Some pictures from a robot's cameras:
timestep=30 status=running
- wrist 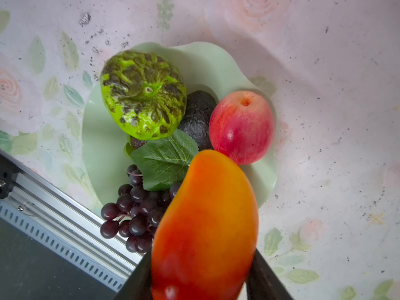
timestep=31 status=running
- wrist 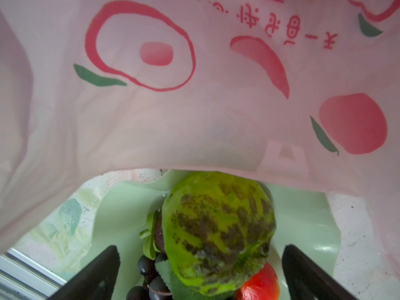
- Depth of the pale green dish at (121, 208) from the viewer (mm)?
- 130mm
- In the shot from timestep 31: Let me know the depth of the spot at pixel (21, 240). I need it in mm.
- 194mm
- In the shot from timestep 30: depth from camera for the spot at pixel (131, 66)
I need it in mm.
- 135mm
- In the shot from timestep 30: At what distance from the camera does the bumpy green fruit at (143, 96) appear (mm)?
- 139mm
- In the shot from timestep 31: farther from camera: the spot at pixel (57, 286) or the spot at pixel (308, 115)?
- the spot at pixel (57, 286)
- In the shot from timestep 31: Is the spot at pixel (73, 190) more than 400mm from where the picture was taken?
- no
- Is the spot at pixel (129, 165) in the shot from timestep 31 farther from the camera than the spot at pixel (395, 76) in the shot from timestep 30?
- no
